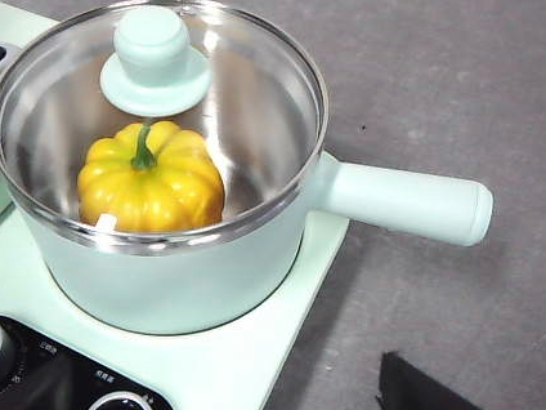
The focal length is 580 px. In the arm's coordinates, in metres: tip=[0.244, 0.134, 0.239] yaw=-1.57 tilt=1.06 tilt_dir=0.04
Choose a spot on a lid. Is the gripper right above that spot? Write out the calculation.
Lid: at (156, 70)
Where the gripper would land: below the picture
Error right in the picture ≈ -0.033 m
Error up in the picture ≈ 0.156 m
Picture right, in the arm's axes = (cos(yaw), sin(yaw)) = (cos(-1.57), sin(-1.57)) = (0.001, -1.000)
Picture up, in the arm's axes = (-sin(yaw), cos(yaw)) = (1.000, 0.001)
Move = error right * picture right + error up * picture up = -0.033 * (0.001, -1.000) + 0.156 * (1.000, 0.001) = (0.156, 0.033) m
Target = tip + move = (0.244, 0.134) + (0.156, 0.033) = (0.400, 0.167) m
Distance to move = sqrt(0.156^2 + 0.033^2) = 0.159 m
Lined up (within 0.02 m)? 0.159 >= 0.02, so no
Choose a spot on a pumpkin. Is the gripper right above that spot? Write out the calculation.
Pumpkin: at (151, 178)
Where the gripper would land: below the picture
Error right in the picture ≈ -0.045 m
Error up in the picture ≈ 0.158 m
Picture right, in the arm's axes = (cos(yaw), sin(yaw)) = (cos(-1.57), sin(-1.57)) = (0.001, -1.000)
Picture up, in the arm's axes = (-sin(yaw), cos(yaw)) = (1.000, 0.001)
Move = error right * picture right + error up * picture up = -0.045 * (0.001, -1.000) + 0.158 * (1.000, 0.001) = (0.158, 0.045) m
Target = tip + move = (0.244, 0.134) + (0.158, 0.045) = (0.402, 0.179) m
Distance to move = sqrt(0.158^2 + 0.045^2) = 0.164 m
Lined up (within 0.02 m)? 0.164 >= 0.02, so no
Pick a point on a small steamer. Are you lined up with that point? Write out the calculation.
Small steamer: at (175, 268)
Where the gripper would land: below the picture
Error right in the picture ≈ -0.027 m
Error up in the picture ≈ 0.092 m
Picture right, in the arm's axes = (cos(yaw), sin(yaw)) = (cos(-1.57), sin(-1.57)) = (0.001, -1.000)
Picture up, in the arm's axes = (-sin(yaw), cos(yaw)) = (1.000, 0.001)
Move = error right * picture right + error up * picture up = -0.027 * (0.001, -1.000) + 0.092 * (1.000, 0.001) = (0.092, 0.027) m
Target = tip + move = (0.244, 0.134) + (0.092, 0.027) = (0.336, 0.161) m
Distance to move = sqrt(0.092^2 + 0.027^2) = 0.096 m
Lined up (within 0.02 m)? 0.096 >= 0.02, so no
